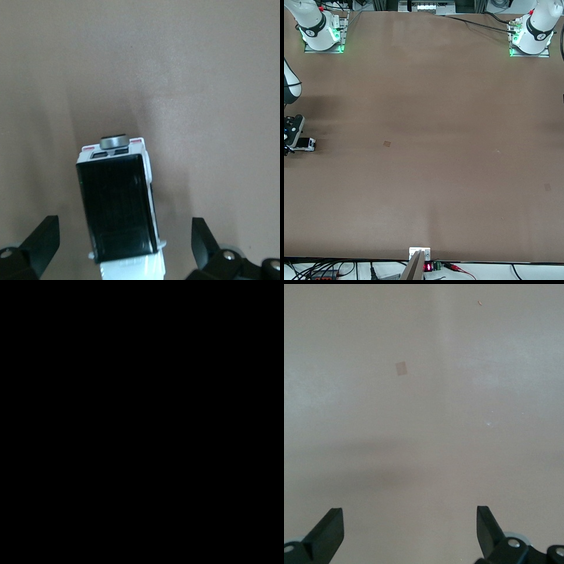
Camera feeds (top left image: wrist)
Relative to the gripper, how far over to the left or right is the jeep at (119, 201) (mm)? No need to be exact.
left by 3 mm
What distance separates the jeep at (119, 201) from the camera?
(A) 138 mm (B) 276 mm
A
